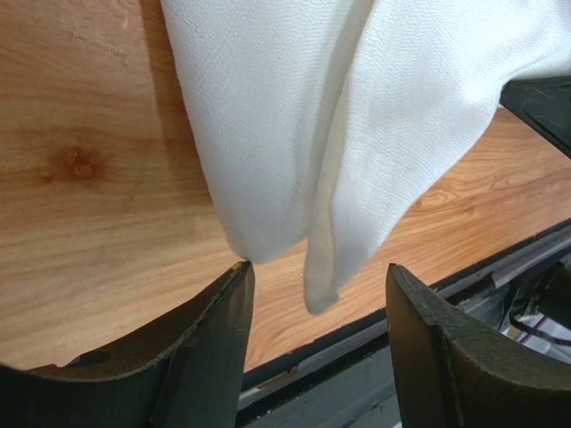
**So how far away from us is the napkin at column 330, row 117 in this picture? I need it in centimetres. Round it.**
17

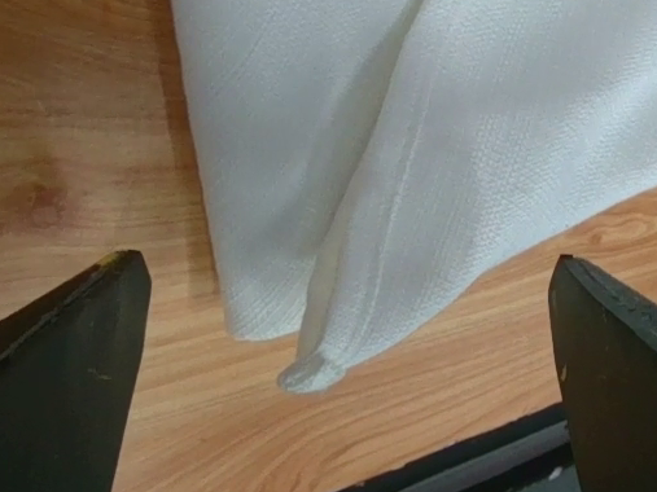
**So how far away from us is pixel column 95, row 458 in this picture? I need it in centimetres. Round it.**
12

